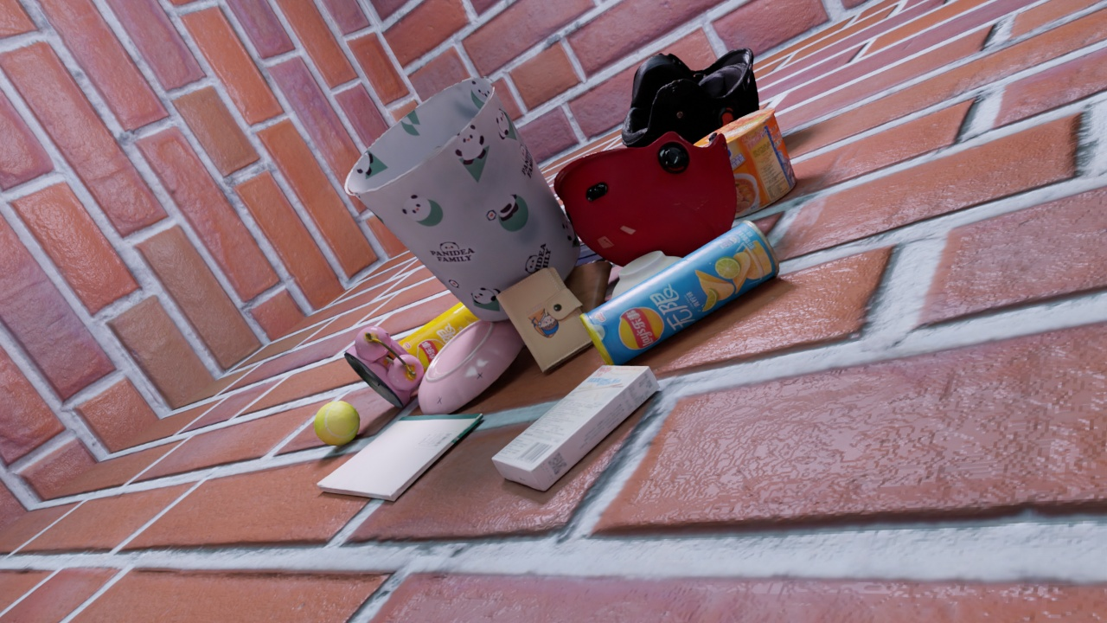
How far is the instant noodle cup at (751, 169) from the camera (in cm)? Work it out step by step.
Opposite edges: (740, 117), (768, 205)
Real size ≈ 13.5 cm
Apparent size = √((768 − 740)² + (205 − 117)²) = 92 px
Focal length ≈ 790 px
Distance from the camera = focal length × real size / apparent size = 790 × 13.5 / 92 = 115.9 cm
